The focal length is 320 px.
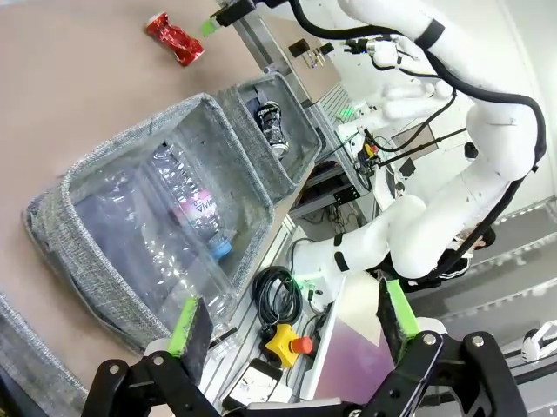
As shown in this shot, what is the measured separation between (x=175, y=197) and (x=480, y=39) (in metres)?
3.150

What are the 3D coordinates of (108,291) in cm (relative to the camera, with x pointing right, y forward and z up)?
(-14.5, 23.6, -6.6)

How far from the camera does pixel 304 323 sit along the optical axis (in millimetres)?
825

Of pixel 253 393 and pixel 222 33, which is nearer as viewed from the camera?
pixel 253 393

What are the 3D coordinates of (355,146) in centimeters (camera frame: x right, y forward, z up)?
(45.6, 181.2, 39.9)

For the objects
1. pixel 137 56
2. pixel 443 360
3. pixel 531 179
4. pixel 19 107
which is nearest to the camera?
pixel 443 360

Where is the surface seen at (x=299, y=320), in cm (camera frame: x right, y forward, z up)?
(5.7, 82.6, -29.1)

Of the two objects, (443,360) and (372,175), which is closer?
(443,360)

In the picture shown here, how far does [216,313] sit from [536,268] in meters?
3.325

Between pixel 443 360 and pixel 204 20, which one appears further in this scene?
pixel 204 20

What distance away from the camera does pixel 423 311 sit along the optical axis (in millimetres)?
2990

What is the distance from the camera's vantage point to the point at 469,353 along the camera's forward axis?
8.2cm

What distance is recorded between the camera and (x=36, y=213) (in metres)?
0.244

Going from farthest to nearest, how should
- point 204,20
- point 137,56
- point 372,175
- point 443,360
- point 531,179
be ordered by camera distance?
1. point 531,179
2. point 372,175
3. point 204,20
4. point 137,56
5. point 443,360

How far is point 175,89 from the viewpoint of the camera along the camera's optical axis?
0.519 m

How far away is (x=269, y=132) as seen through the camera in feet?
2.227

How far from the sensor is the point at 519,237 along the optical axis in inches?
107.06

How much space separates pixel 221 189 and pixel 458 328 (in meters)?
3.011

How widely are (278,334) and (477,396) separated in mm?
648

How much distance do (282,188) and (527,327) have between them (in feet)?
9.510

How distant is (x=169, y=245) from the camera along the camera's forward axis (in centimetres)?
40.1

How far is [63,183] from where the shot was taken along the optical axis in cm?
19.8

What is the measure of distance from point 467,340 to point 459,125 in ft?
10.460
